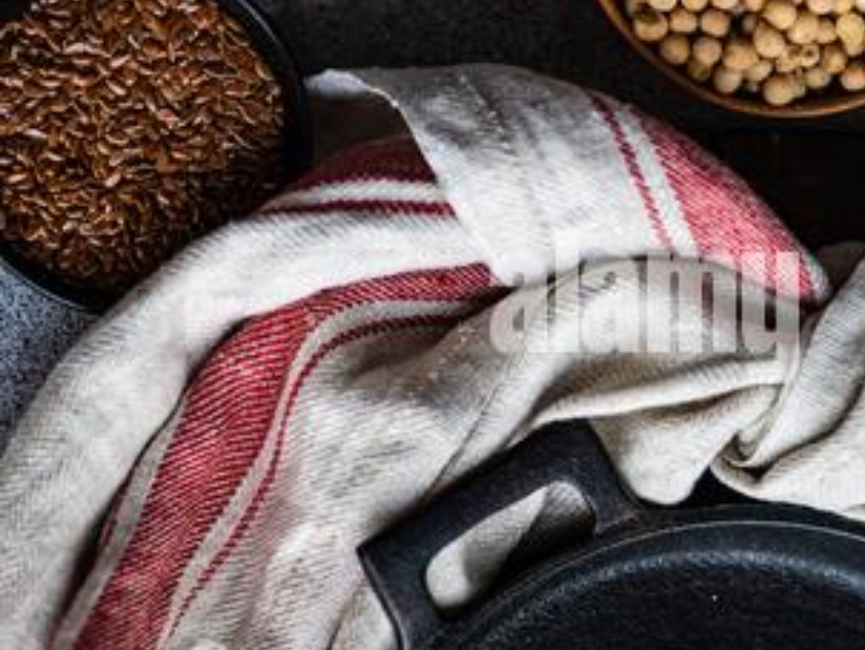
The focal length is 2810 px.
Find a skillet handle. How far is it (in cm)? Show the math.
Location: (479, 505)
Edges: (376, 594), (600, 442)
Span in the image = √((600 - 376)² + (594 - 442)²) = 271 px
Physical span ≈ 7.3 cm
Distance from the camera = focal length × physical span / span in the image = 2810 × 7.3 / 271 = 75.7 cm
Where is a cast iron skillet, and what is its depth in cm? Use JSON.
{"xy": [706, 625], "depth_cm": 81.4}
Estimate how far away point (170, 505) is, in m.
0.79
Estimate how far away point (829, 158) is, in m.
0.85
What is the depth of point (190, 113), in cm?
81.9
